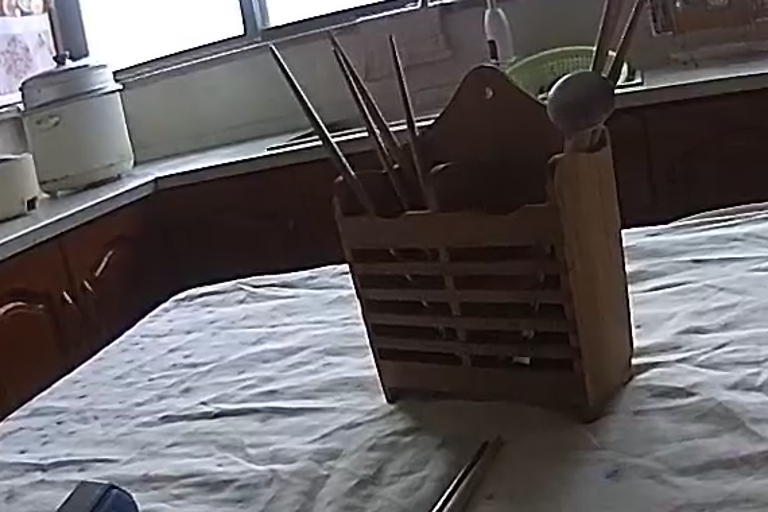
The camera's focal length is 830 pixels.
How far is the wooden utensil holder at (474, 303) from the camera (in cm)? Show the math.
Actual span ≈ 15.5 cm
Edges: (363, 321), (624, 270)
Span in the image = √((624 - 363)² + (321 - 270)²) = 266 px
Distance = focal length · actual span / span in the image = 830 · 15.5 / 266 = 48.4 cm
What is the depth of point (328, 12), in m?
2.345
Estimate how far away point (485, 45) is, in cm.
206.4
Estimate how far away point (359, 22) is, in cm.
213.9
